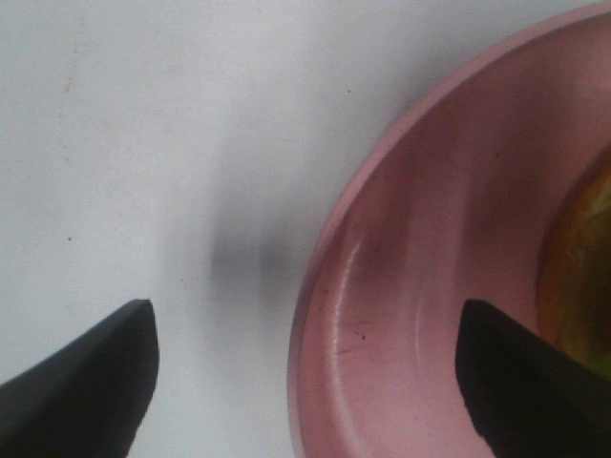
Question: Gripper to the right of the burger near (584, 268)? Answer yes or no.
Answer: No

Question: Determine whether the round pink plate near (430, 287) lies to the right or left of the gripper in image coordinates.
Answer: Right

